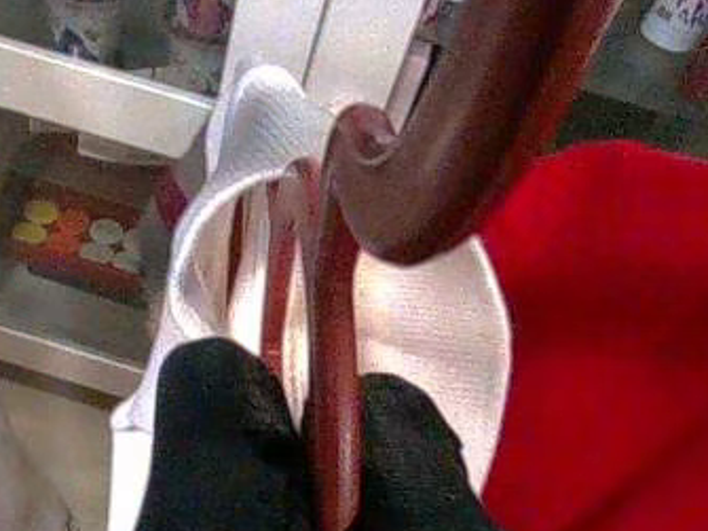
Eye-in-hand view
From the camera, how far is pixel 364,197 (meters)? about 0.064 meters
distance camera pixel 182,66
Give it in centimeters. about 68.4 centimeters
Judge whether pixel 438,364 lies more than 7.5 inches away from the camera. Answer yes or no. no
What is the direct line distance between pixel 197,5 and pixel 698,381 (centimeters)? about 54.6 centimeters
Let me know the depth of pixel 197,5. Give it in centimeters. about 65.1 centimeters
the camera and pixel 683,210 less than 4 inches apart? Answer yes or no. no
